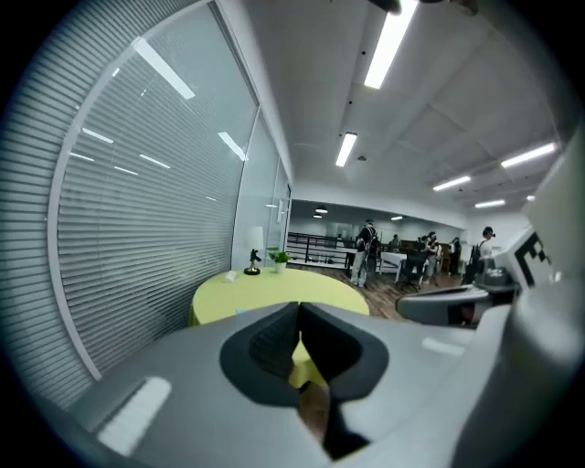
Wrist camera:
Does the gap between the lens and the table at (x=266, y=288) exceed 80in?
No

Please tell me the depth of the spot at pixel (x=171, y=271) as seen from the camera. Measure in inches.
21.1in

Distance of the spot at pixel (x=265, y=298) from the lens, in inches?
27.0in

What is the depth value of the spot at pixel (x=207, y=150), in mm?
660mm

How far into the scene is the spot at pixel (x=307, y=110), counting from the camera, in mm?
2182mm

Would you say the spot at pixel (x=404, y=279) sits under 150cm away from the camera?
No

